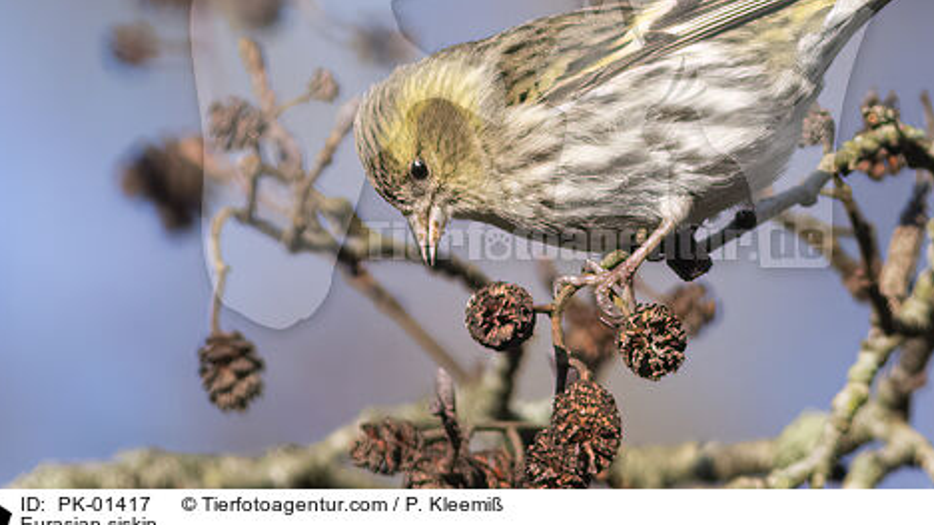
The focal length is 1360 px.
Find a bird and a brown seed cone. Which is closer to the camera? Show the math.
Bird: at (623, 106), depth ≈ 26.1 cm
Brown seed cone: at (587, 424), depth ≈ 22.5 cm
Compare the depths: 22.5 < 26.1
Closer: brown seed cone
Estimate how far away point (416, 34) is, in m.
0.26
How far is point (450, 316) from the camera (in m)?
0.28
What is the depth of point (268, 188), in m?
0.27
